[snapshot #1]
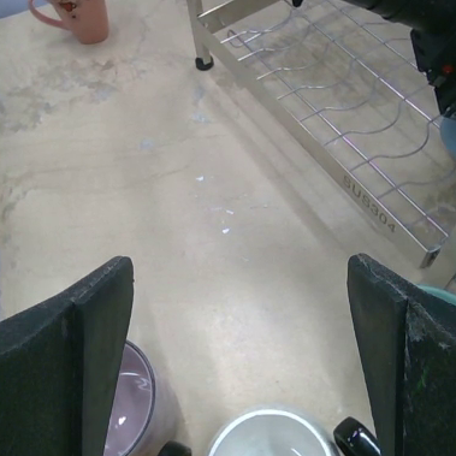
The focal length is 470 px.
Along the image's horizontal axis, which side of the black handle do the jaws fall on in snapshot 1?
Left.
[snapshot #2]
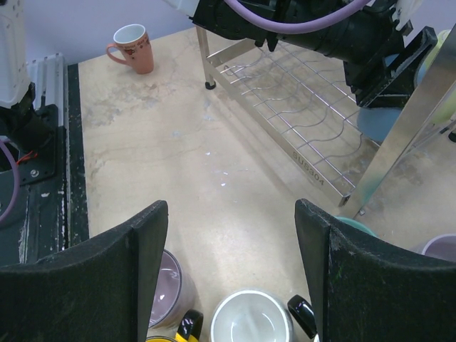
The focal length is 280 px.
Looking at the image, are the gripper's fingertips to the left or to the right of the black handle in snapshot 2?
Left.
